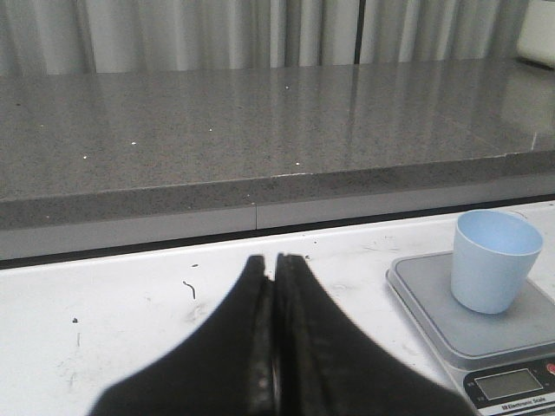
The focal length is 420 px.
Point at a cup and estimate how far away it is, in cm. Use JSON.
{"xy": [506, 236], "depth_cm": 42.2}
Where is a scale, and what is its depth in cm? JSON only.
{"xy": [498, 357], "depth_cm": 38.4}
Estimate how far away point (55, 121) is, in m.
0.74
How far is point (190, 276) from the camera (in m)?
0.53
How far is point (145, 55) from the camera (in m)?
1.12
